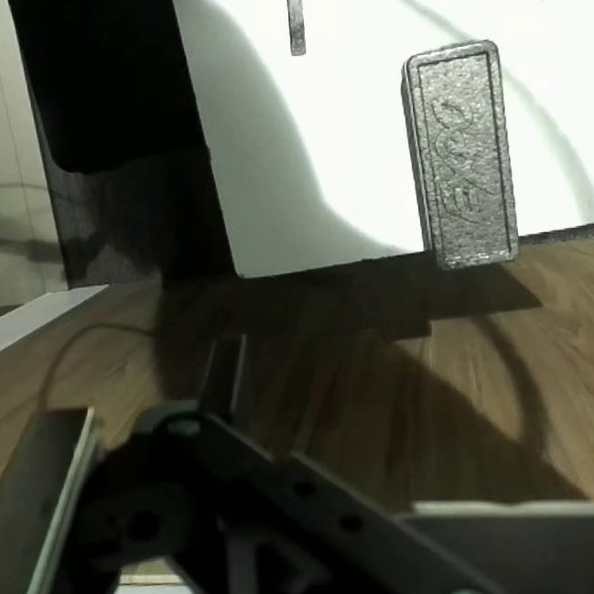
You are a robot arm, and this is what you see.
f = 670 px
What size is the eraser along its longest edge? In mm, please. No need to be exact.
132
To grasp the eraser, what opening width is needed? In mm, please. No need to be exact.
58
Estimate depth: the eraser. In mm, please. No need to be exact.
407
